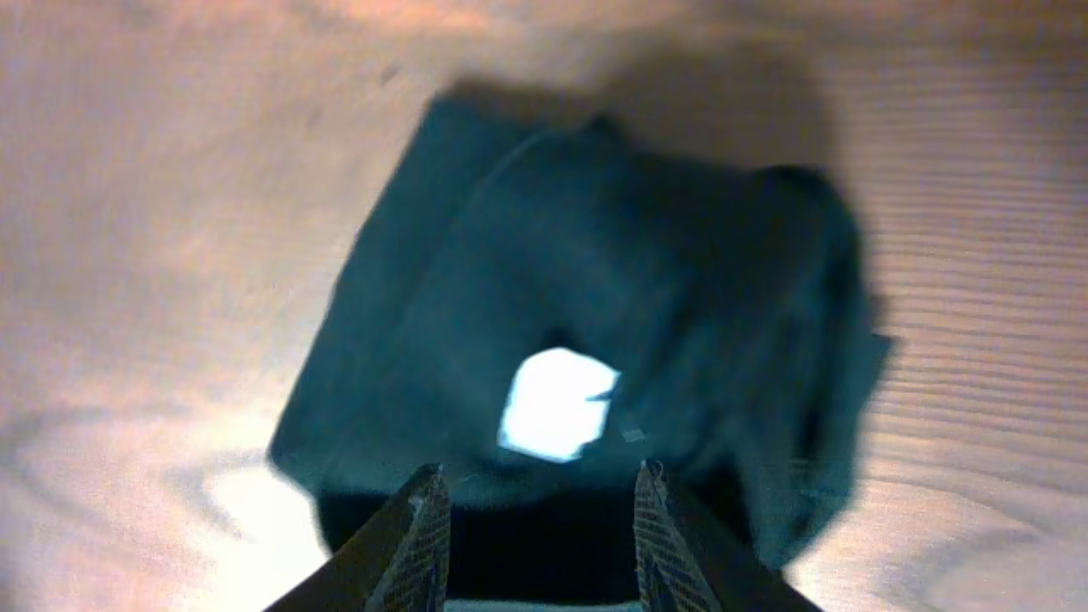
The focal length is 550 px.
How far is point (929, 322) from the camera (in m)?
0.21
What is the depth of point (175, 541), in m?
0.28
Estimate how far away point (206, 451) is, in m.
0.27
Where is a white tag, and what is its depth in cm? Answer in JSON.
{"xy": [556, 400], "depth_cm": 18.8}
